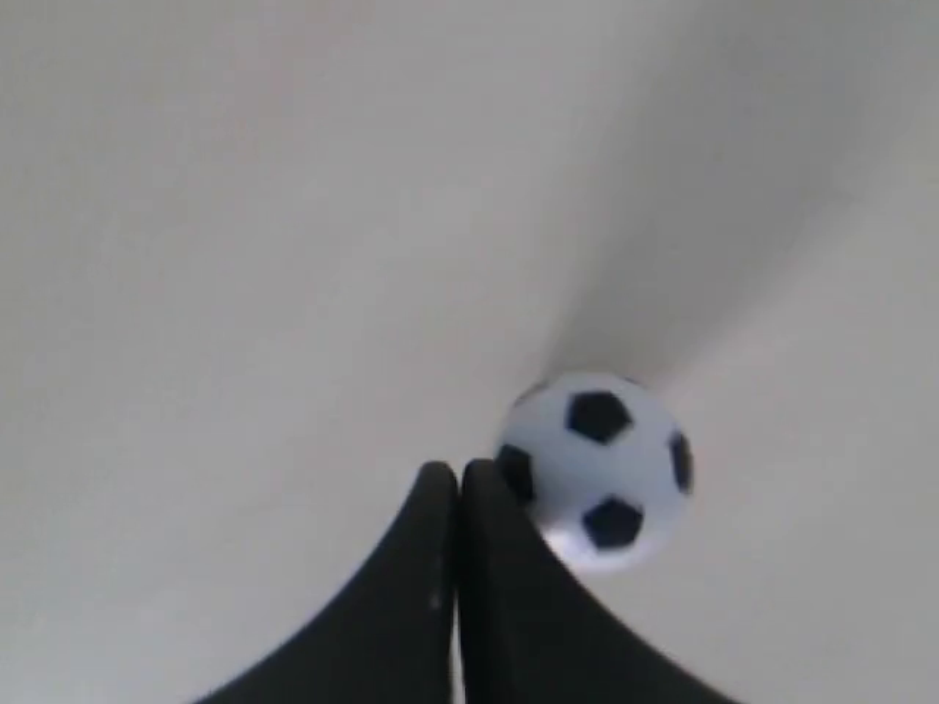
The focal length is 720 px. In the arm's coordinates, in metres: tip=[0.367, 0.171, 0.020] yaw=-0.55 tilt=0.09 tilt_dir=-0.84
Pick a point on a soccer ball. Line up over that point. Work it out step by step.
Soccer ball: at (592, 453)
Going straight down, the gripper lands at: (450, 426)
Error right in the picture ≈ 0.021 m
Error up in the picture ≈ 0.010 m (as if seen from straight overhead; perspective puts the point's pixel below the landing spot)
Picture right, in the arm's axes = (cos(yaw), sin(yaw)) = (cos(-0.55), sin(-0.55)) = (0.853, -0.523)
Picture up, in the arm's axes = (-sin(yaw), cos(yaw)) = (0.523, 0.853)
Move = error right × picture right + error up × picture up = 0.021 × (0.853, -0.523) + 0.010 × (0.523, 0.853) = (0.023, -0.002) m
Goal = tip + move = (0.367, 0.171) + (0.023, -0.002) = (0.390, 0.169) m
Length of the move = √(0.023² + (-0.002)²) = 0.023 m
Lined up already (within 0.02 m)? 0.023 ≥ 0.02, so no
